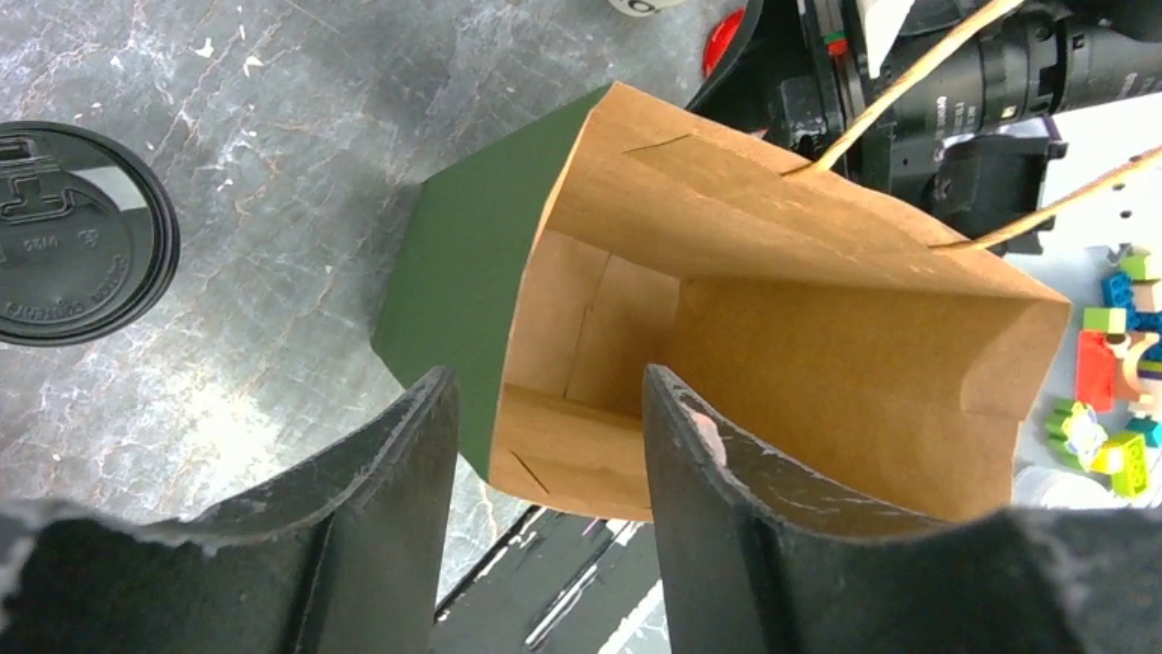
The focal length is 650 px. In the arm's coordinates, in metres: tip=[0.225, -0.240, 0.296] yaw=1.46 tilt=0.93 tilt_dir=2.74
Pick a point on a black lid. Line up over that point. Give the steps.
Black lid: at (41, 222)
Where the gripper would land: (500, 359)
Offset right in the image ≈ -0.146 m
Offset up in the image ≈ 0.046 m
Image right, in the arm's axes = (cos(yaw), sin(yaw)) = (cos(1.46), sin(1.46)) = (0.111, 0.994)
Image up, in the arm's axes = (-sin(yaw), cos(yaw)) = (-0.994, 0.111)
Move = offset right × image right + offset up × image up = -0.146 × (0.111, 0.994) + 0.046 × (-0.994, 0.111) = (-0.062, -0.140) m
Goal = tip + move = (0.225, -0.240) + (-0.062, -0.140) = (0.163, -0.380) m
Length of the move = √((-0.062)² + (-0.140)²) = 0.153 m
Already lined up (within 0.02 m)? 0.153 ≥ 0.02, so no
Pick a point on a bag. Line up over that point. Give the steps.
Bag: at (756, 245)
Where the gripper would land: (500, 359)
Offset right in the image ≈ 0.146 m
Offset up in the image ≈ 0.039 m
Image right, in the arm's axes = (cos(yaw), sin(yaw)) = (cos(1.46), sin(1.46)) = (0.111, 0.994)
Image up, in the arm's axes = (-sin(yaw), cos(yaw)) = (-0.994, 0.111)
Move = offset right × image right + offset up × image up = 0.146 × (0.111, 0.994) + 0.039 × (-0.994, 0.111) = (-0.023, 0.149) m
Goal = tip + move = (0.225, -0.240) + (-0.023, 0.149) = (0.202, -0.091) m
Length of the move = √((-0.023)² + 0.149²) = 0.151 m
Already lined up (within 0.02 m)? 0.151 ≥ 0.02, so no
